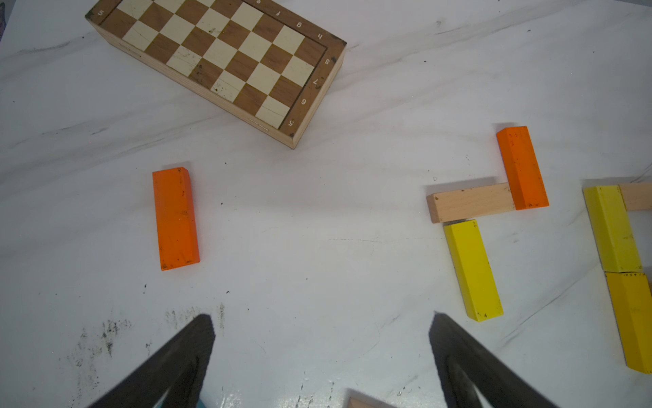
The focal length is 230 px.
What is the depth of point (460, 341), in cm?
7.7
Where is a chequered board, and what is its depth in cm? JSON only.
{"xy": [216, 40], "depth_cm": 23.5}
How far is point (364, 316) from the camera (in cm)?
22.6
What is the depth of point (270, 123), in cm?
22.3
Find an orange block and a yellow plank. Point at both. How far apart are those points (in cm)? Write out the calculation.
Orange block: at (173, 190), depth ≈ 21.9 cm
Yellow plank: at (481, 296), depth ≈ 22.4 cm
Offset across the image ≈ 31.3 cm
Depth offset = 22.4 − 21.9 = 0.5 cm
Straight-line distance = √(offset across the image² + depth offset²) = √(31.3² + 0.5²) = 31.3 cm
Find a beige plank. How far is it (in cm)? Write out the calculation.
Location: (469, 203)
Opposite edges: (429, 209), (512, 197)
Size in the image = √((512 − 429)² + (209 − 197)²) = 84 px
Actual size ≈ 9.1 cm
Distance from the camera = focal length × actual size / size in the image = 230 × 9.1 / 84 = 24.9 cm
